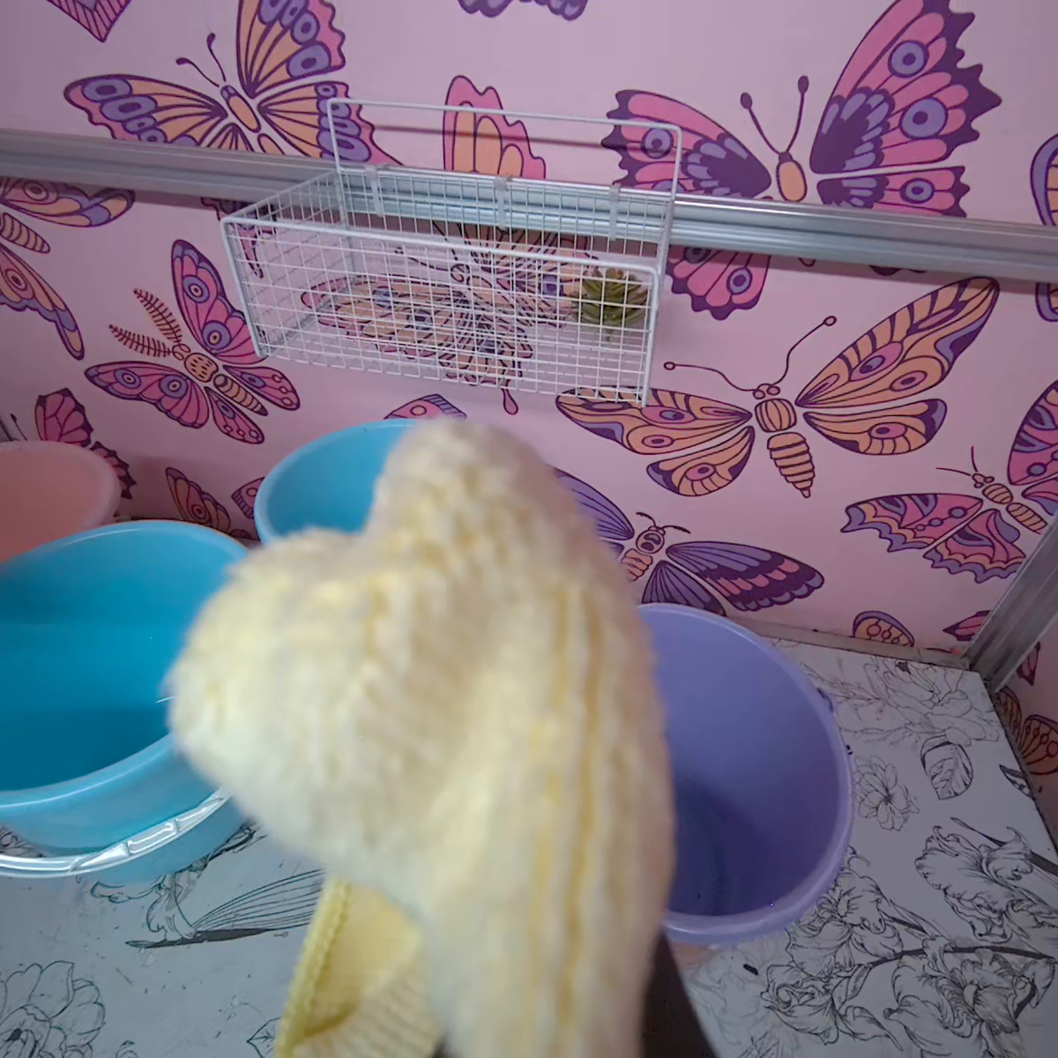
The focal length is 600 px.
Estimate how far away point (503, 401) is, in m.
0.61
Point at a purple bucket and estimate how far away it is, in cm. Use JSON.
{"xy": [753, 733], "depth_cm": 44.5}
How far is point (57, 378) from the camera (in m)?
0.68
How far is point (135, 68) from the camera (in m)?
0.48
